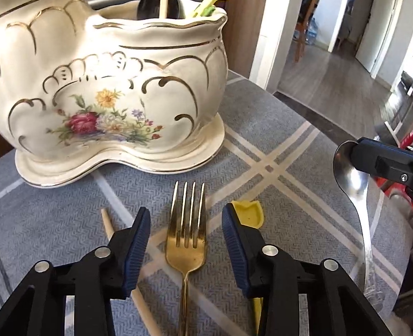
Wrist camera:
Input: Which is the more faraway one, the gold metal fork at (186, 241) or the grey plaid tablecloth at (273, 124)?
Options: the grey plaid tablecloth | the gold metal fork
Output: the grey plaid tablecloth
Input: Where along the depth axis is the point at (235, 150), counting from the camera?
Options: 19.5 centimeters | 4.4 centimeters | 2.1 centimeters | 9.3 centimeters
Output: 19.5 centimeters
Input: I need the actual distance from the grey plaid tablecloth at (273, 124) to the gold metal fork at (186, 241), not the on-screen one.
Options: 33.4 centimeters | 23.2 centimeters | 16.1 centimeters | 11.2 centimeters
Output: 16.1 centimeters
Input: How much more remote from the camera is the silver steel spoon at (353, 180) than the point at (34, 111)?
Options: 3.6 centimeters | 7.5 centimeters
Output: 3.6 centimeters
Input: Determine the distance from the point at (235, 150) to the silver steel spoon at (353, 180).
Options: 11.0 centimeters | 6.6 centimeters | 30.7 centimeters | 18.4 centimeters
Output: 11.0 centimeters
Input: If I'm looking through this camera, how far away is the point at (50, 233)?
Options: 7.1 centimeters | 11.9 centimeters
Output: 11.9 centimeters
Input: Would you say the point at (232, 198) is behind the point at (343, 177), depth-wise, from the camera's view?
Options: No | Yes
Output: Yes
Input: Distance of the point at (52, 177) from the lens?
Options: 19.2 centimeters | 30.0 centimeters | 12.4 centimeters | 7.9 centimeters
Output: 12.4 centimeters
